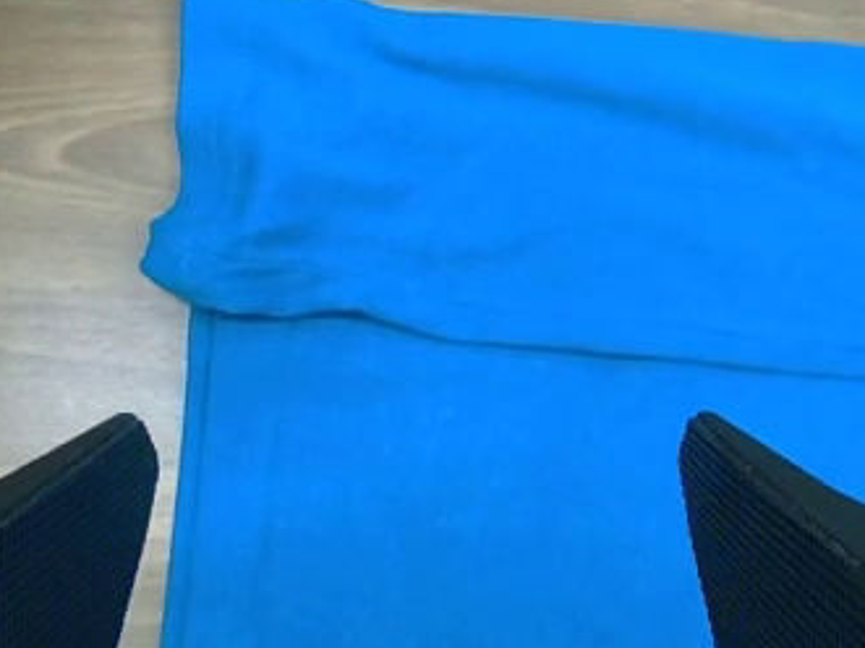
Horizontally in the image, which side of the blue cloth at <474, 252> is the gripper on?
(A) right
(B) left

(B) left

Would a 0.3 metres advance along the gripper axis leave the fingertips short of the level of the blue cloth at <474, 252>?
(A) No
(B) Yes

(A) No

